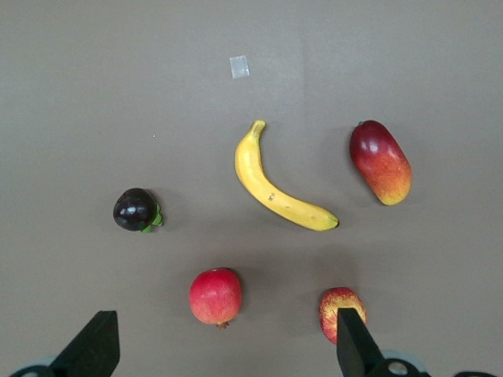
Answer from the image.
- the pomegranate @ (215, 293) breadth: 75 mm
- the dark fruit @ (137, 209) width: 65 mm
